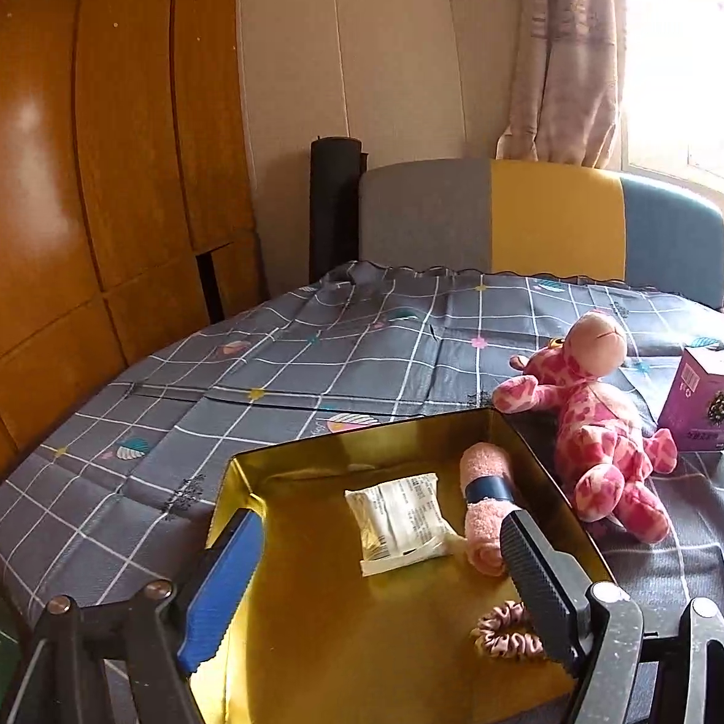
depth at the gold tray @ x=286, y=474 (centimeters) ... 38.1
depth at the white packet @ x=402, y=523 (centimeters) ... 28.8
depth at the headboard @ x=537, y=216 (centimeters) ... 84.0
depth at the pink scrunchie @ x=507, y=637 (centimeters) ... 21.0
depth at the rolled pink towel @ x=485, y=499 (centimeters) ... 28.8
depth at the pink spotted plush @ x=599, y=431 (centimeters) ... 28.1
